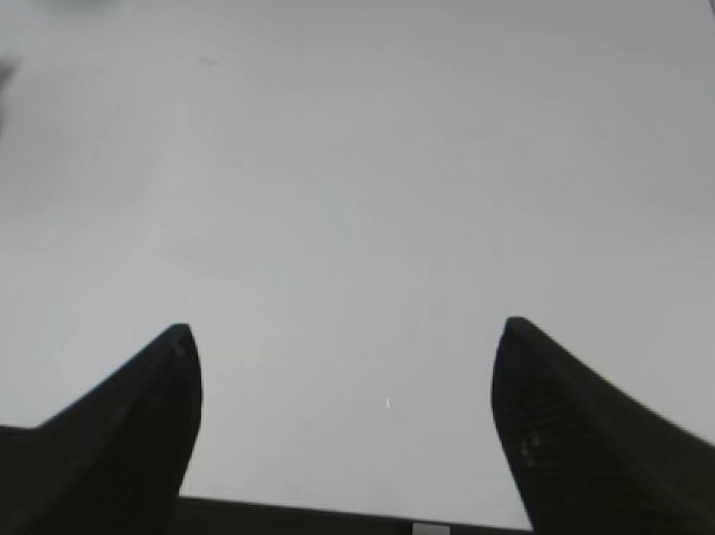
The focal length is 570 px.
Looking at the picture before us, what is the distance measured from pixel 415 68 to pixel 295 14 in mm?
105

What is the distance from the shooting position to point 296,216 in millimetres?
358

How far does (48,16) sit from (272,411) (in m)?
0.341

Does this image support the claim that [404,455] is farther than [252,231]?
No

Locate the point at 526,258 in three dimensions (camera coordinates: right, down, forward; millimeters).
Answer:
(106, -6, 355)

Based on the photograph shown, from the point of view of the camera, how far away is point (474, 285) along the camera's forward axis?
345 mm

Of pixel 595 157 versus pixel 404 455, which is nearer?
pixel 404 455

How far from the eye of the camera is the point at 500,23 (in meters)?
0.444

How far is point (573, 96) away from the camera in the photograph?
415mm

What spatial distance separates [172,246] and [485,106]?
237 mm

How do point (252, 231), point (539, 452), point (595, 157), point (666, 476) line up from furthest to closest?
point (595, 157) → point (252, 231) → point (539, 452) → point (666, 476)

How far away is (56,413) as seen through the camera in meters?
0.300

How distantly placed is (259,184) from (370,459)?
0.182 metres

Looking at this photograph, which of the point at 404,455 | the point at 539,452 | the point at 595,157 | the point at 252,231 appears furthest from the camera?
the point at 595,157

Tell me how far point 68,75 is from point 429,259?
0.282 m

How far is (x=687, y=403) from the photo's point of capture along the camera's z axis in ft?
1.053

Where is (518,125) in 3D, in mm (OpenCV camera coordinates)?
(114, -101, 400)

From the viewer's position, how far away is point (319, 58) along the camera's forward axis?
417 mm

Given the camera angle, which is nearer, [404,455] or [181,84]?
[404,455]

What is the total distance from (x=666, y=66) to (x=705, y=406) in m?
0.261

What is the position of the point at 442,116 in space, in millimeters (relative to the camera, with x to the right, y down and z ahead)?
(60, -108, 400)

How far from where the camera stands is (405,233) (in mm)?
357

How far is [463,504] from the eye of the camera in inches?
11.49
